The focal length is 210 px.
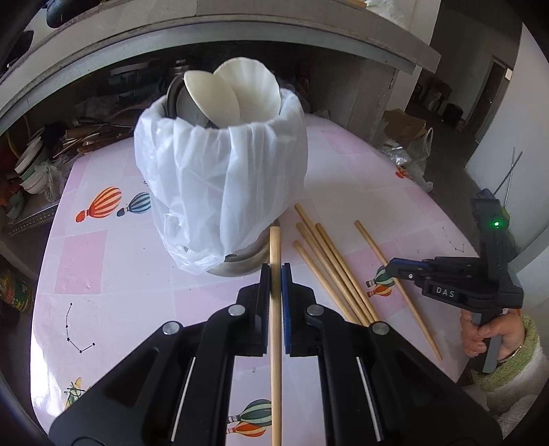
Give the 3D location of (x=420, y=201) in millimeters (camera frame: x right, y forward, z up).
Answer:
(282, 340, 32)

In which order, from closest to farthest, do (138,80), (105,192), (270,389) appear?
(270,389), (105,192), (138,80)

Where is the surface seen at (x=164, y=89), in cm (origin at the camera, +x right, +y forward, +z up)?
(-40.4, 57.8, 46.5)

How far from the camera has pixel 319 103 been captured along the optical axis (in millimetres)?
598

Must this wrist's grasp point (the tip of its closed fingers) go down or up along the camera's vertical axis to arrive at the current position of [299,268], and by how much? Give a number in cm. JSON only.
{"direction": "down", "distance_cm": 2.3}

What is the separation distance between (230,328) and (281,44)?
92.8cm

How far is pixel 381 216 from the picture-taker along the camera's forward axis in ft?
0.99

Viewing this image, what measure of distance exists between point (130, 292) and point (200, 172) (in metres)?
0.19

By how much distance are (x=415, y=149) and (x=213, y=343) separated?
1452 millimetres

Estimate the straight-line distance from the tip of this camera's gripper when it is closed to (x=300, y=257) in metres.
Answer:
0.12

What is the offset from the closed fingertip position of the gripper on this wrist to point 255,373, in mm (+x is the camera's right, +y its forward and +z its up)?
(-19, 28, -111)

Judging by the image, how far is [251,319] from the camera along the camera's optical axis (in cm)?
7.6

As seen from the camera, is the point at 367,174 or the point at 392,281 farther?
the point at 367,174

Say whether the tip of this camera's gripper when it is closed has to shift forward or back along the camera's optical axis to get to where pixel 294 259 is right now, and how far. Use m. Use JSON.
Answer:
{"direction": "forward", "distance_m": 0.110}

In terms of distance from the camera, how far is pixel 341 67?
1.449 ft

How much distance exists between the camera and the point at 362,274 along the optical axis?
0.781 feet

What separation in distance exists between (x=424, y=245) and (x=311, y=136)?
1.006ft

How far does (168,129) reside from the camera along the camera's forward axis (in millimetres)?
93

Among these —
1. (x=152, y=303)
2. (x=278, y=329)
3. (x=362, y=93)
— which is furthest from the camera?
(x=362, y=93)

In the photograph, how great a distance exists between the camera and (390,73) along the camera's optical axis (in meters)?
0.40

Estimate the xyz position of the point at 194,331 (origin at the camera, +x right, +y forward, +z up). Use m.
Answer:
(-0.031, 0.068, -0.043)

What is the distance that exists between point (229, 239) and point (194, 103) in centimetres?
9.7

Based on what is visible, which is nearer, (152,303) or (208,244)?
(208,244)

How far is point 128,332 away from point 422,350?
34.2 cm

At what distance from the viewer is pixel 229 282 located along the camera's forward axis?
0.21 m

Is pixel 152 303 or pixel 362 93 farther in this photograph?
pixel 362 93

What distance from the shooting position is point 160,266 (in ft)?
0.70
